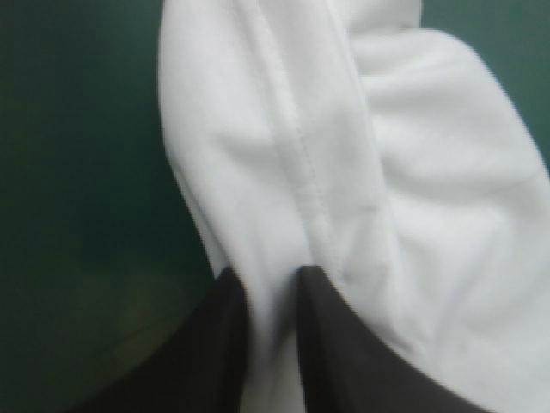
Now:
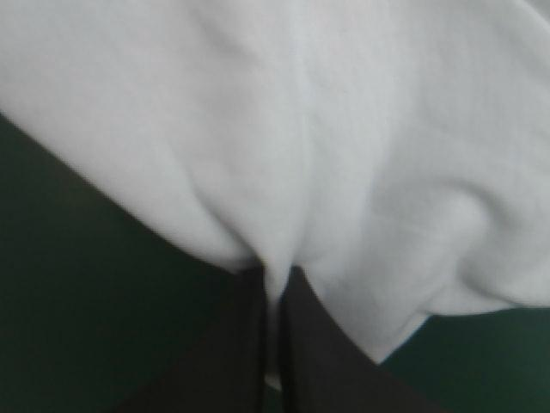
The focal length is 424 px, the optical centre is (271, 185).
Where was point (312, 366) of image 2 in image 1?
on the gripper
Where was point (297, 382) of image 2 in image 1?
on the gripper
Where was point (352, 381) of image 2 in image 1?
on the gripper
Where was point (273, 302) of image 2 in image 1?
on the gripper
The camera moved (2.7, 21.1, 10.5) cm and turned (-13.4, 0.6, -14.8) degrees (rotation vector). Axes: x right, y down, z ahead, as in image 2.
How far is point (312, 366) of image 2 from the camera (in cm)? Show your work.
In image 1: it moves with the camera, so can't triangulate
Depth by eye ≈ 7.1 cm
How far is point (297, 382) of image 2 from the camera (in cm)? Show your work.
In image 1: it moves with the camera, so can't triangulate
Depth by eye ≈ 6.6 cm
